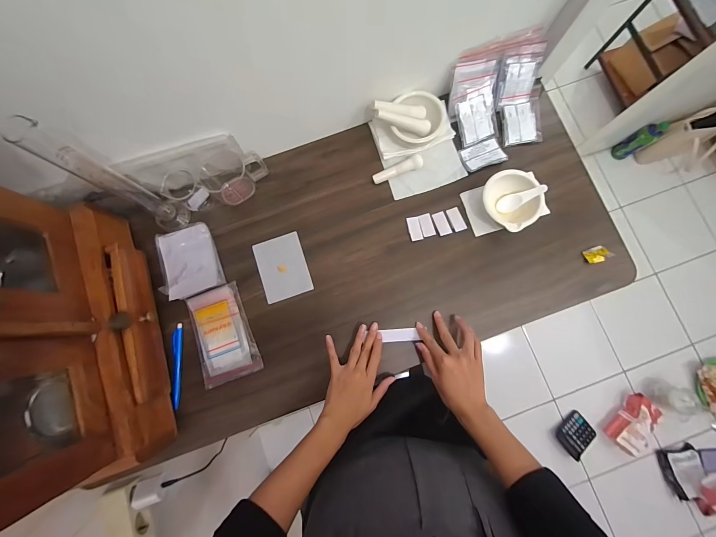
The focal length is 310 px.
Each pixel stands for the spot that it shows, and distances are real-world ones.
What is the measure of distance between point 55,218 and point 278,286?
31.7 cm

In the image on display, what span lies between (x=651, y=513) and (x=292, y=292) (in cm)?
162.1

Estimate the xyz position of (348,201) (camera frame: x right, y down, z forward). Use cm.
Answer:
(-1.8, -12.4, 56.7)

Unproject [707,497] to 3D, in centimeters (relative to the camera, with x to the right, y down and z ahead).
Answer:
(129.7, 85.0, 114.5)

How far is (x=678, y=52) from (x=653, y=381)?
4.277 ft

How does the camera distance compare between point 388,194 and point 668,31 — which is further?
point 668,31

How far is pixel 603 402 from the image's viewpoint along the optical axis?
1224 millimetres

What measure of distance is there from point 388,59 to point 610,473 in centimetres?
160.8

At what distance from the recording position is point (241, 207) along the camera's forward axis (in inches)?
22.50

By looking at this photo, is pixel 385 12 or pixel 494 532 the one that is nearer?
pixel 494 532

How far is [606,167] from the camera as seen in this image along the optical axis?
1.367m

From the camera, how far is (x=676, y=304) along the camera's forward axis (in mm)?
1293

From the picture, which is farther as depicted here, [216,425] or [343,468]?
[216,425]

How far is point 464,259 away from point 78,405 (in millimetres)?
576

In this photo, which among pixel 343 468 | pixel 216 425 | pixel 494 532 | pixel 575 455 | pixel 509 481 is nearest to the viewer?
pixel 494 532

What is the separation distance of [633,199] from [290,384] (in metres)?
1.602

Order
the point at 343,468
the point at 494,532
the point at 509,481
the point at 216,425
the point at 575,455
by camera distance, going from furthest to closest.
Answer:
1. the point at 575,455
2. the point at 216,425
3. the point at 343,468
4. the point at 509,481
5. the point at 494,532

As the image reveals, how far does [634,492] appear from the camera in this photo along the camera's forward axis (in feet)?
3.837

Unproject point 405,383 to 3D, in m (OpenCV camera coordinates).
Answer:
(0.080, 0.194, 0.522)

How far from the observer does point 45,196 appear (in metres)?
0.447

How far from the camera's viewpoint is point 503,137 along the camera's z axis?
575 millimetres

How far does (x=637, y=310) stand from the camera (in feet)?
4.157

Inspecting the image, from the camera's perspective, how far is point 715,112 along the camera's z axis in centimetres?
112.1
